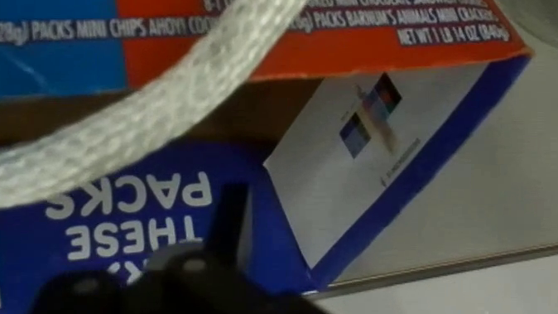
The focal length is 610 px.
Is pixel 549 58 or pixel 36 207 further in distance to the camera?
pixel 549 58

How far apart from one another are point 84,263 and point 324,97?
0.128 metres

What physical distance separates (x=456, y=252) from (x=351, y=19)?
0.224 m

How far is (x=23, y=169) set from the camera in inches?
5.14

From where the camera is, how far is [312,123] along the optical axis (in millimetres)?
265

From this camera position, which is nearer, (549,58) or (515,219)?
(515,219)

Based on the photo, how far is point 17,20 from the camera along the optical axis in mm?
128

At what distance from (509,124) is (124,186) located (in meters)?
0.259

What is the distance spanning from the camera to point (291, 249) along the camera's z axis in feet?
0.973

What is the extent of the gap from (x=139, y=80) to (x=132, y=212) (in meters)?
0.172

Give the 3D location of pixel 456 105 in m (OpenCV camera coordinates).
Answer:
(0.056, -0.016, 0.187)

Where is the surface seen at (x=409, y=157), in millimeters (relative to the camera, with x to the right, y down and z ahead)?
(46, 0, 211)

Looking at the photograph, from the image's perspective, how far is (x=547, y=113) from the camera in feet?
1.389

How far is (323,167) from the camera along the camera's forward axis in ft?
0.866

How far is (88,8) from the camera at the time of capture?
134mm

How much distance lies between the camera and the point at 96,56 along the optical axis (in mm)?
129

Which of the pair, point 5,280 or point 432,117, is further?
point 5,280

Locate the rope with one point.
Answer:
[199, 76]
